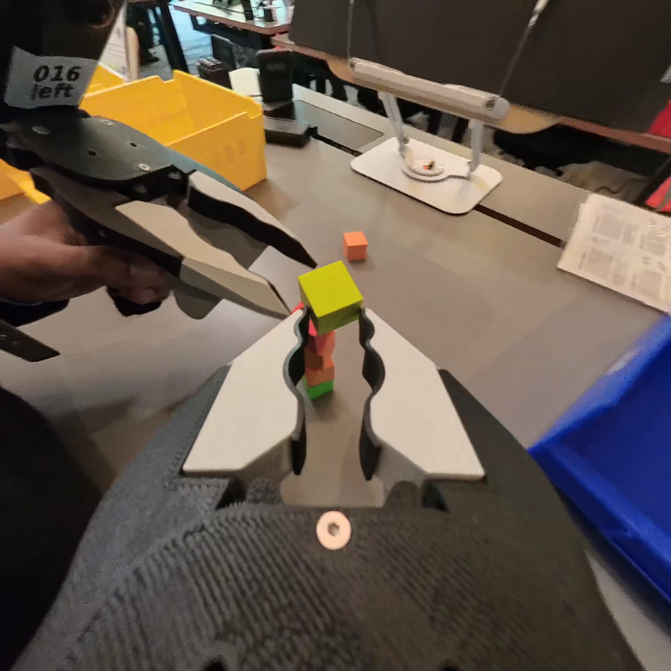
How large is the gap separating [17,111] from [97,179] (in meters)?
0.049

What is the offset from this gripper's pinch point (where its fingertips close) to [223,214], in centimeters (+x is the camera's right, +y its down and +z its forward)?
(-7.7, -6.8, 4.0)

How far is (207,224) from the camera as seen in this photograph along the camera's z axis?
0.662 ft

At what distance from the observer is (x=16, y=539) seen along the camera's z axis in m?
0.159

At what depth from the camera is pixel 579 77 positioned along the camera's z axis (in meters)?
0.268

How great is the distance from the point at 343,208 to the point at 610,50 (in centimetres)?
30.2

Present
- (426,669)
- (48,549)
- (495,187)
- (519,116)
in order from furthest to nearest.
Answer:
(495,187) > (519,116) > (48,549) > (426,669)

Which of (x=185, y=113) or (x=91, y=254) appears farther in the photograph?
(x=185, y=113)

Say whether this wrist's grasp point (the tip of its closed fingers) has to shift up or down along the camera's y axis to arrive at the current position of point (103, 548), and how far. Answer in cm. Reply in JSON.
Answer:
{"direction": "down", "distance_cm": 5.3}

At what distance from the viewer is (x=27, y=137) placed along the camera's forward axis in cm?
13.2

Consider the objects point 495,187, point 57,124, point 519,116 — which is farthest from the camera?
point 495,187

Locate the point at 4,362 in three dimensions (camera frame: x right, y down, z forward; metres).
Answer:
(-0.335, 0.027, 0.285)

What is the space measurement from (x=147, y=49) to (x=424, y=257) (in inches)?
186.48

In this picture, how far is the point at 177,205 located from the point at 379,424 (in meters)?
0.203

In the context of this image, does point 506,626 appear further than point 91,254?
No

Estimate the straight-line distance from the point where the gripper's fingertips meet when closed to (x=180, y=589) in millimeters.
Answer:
124

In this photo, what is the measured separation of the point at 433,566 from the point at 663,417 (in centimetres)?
35.9

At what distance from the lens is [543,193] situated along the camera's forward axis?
462mm

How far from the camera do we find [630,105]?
258 mm

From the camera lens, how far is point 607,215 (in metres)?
0.426

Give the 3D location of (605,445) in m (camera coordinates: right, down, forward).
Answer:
(0.235, 0.096, 0.245)

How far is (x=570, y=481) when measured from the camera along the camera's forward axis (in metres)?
0.193

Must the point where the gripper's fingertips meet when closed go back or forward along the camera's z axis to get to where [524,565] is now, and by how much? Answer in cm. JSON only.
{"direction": "back", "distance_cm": 10.7}

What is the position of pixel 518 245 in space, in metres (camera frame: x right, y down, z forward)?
(0.254, -0.125, 0.392)

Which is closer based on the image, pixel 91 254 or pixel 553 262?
pixel 91 254

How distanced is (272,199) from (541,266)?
1.308 feet

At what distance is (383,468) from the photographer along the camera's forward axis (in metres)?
0.073
